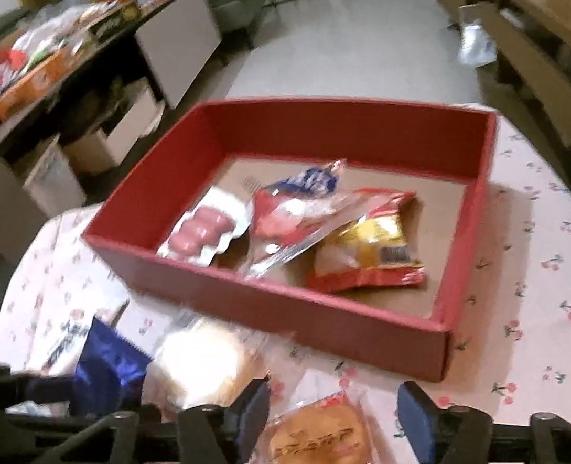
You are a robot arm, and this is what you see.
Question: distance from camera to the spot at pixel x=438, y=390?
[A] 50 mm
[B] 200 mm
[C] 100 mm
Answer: [B]

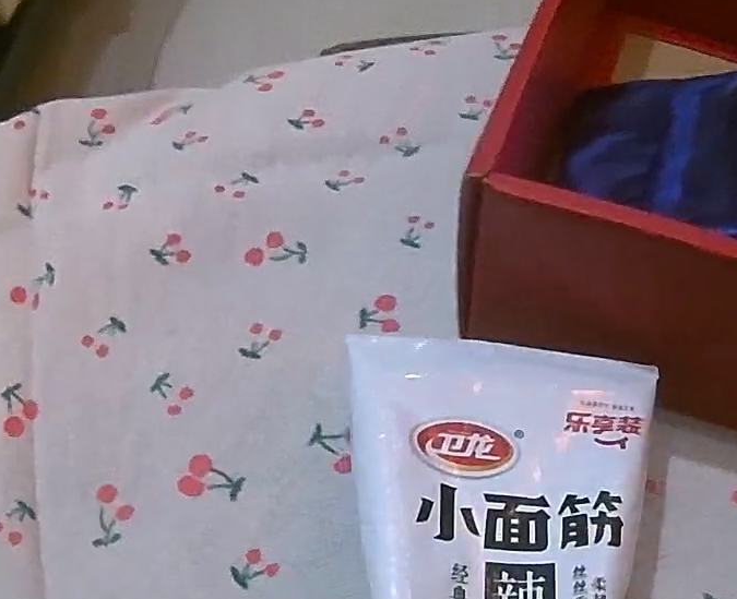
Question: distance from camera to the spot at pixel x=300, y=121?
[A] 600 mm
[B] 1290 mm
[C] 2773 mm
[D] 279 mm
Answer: [D]

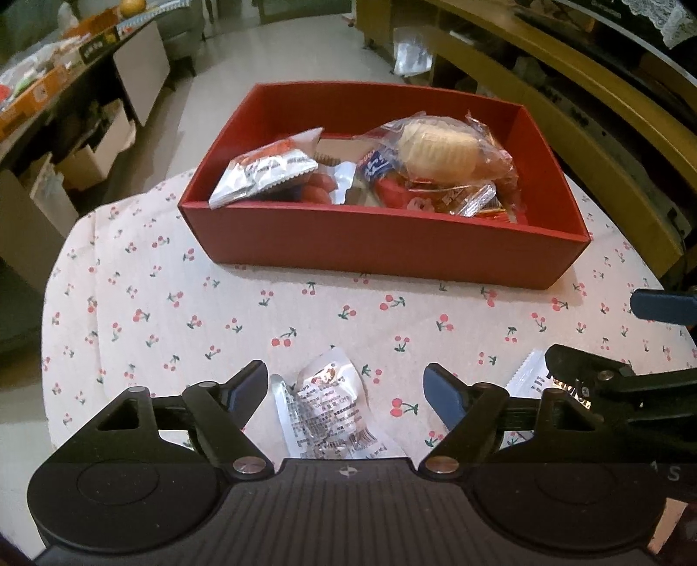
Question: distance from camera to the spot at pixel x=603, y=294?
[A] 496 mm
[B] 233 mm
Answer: [B]

